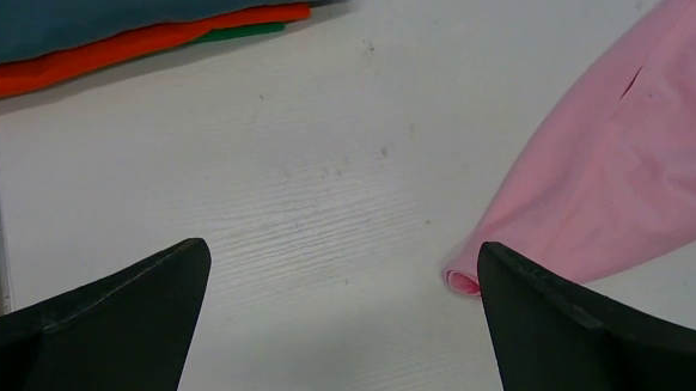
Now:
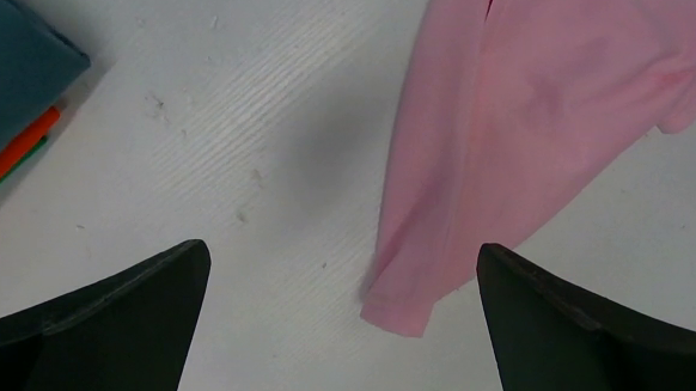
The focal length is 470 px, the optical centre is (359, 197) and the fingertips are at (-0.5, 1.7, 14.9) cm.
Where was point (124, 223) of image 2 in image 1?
[295, 110]
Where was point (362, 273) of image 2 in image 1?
[458, 240]
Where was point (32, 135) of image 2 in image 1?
[276, 14]
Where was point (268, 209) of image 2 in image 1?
[407, 155]
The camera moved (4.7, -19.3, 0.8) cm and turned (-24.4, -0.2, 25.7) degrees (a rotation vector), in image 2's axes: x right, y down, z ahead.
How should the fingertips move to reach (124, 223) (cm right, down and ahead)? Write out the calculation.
Same point in image 1: (295, 110)
Lens distortion: small
Without the rotation = (295, 110) rotated by (24.4, 0.2, -25.7) degrees = (199, -75)
Shift in y = -75 − 223 = -298 px
Pixels from centre = -75 − 197 = -272 px
Depth = (focal length × move down − pixels from centre × move ahead) / shift = (470 × (-19.3) − (-272) × 0.8) / (-298) = (-9071 − (-217.6)) / (-298) = -8853.4 / (-298) = 29.7 cm
Right of the camera ≈ -15.0 cm
Down from the camera ≈ 1.7 cm
Offset = (right, down, depth) − fingertips = (-15.0, 1.7, 29.7) − (-0.5, 1.7, 14.9) = (-14.5, 0.0, 14.8) cm
Between the fingers? no
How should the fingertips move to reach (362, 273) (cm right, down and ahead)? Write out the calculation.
Same point in image 1: (458, 240)
Lens distortion: small
Without the rotation = (458, 240) rotated by (24.4, 0.2, -25.7) degrees = (430, -13)
Shift in y = -13 − 273 = -286 px
Pixels from centre = -13 − 197 = -210 px
Depth = (focal length × move down − pixels from centre × move ahead) / shift = (470 × (-19.3) − (-210) × 0.8) / (-286) = (-9071 − (-168)) / (-286) = -8903 / (-286) = 31.1 cm
Right of the camera = (x − centre x) × depth / focal length = (362 − 359) × 31.1 / 470 = 0.2 cm
Down from the camera = (y − centre y) × depth / focal length = (273 − 197) × 31.1 / 470 = 5.0 cm
Offset = (right, down, depth) − fingertips = (0.2, 5.0, 31.1) − (-0.5, 1.7, 14.9) = (0.7, 3.3, 16.2) cm
Between the fingers? no
